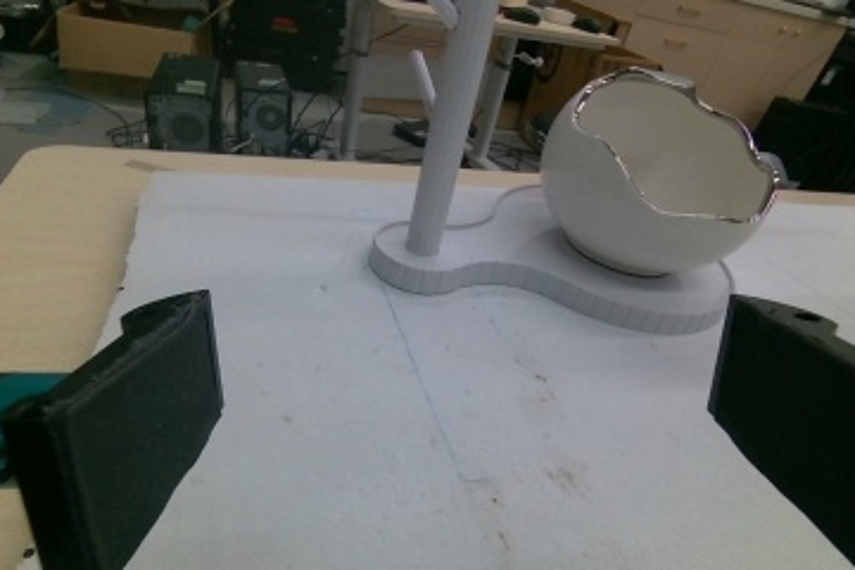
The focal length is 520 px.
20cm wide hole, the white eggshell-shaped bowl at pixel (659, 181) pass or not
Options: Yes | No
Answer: Yes
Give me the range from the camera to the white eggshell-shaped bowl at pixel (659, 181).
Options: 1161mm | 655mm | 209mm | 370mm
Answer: 370mm
